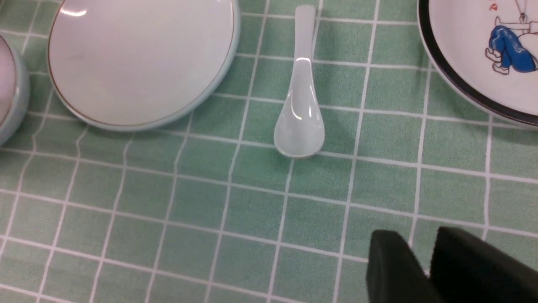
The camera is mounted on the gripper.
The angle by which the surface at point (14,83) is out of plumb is 89 degrees.
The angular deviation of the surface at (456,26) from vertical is 75 degrees.
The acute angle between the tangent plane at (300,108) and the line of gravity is 78 degrees.
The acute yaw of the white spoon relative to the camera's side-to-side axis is 89 degrees.
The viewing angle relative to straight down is 18 degrees.
